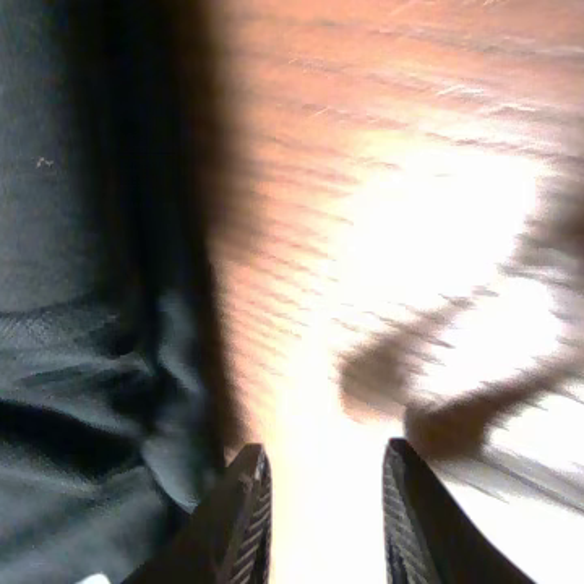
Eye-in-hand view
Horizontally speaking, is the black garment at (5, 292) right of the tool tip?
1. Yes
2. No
2. No

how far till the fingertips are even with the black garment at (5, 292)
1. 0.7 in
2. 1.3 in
1. 0.7 in

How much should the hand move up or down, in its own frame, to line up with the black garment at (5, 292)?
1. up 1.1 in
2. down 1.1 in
1. up 1.1 in

